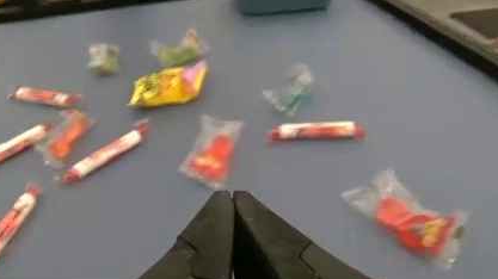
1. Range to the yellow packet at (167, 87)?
about 15.0 in
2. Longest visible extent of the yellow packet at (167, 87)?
about 2.9 in
